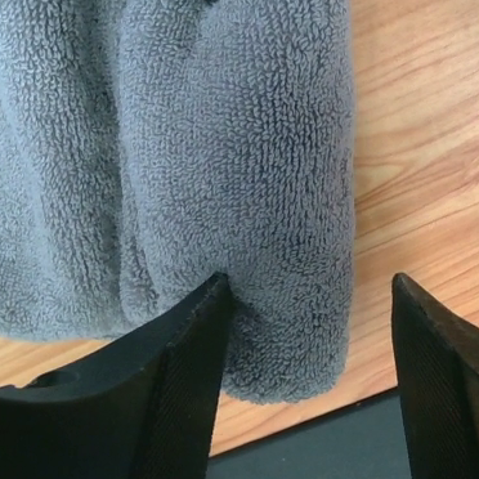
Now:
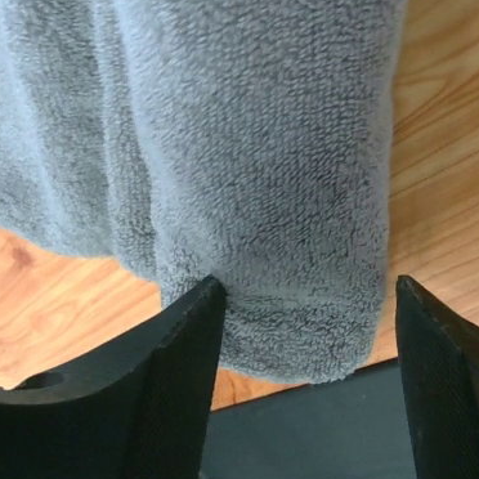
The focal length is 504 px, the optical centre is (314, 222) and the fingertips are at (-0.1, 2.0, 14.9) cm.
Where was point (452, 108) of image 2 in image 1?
[406, 189]
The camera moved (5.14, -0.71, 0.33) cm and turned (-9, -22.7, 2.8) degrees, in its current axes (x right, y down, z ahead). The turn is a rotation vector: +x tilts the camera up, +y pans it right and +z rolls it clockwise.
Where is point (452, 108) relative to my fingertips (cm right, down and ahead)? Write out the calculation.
Same point in image 1: (406, 189)
Lens distortion: small
Without the rotation = (406, 189) rotated by (9, 22.7, -2.8) degrees = (644, 83)
Disparity in x = 644 - 452 = 192 px
Pixels from centre = 644 - 314 = 330 px
Depth = (focal length * move right - pixels from centre * move ahead) / disparity = (504 * 5.14 - 330 * 0.33) / 192 = (2590.56 - 108.9) / 192 = 2481.66 / 192 = 12.9 cm
Right of the camera = (x - centre x) * depth / focal length = (452 - 314) * 12.9 / 504 = 3.5 cm
Down from the camera = (y - centre y) * depth / focal length = (108 - 222) * 12.9 / 504 = -2.9 cm
From the fingertips = (right, down, depth) - fingertips = (3.5, -2.9, 12.9) - (-0.1, 2.0, 14.9) = (3.6, -4.9, -2.0) cm
Between the fingers? no
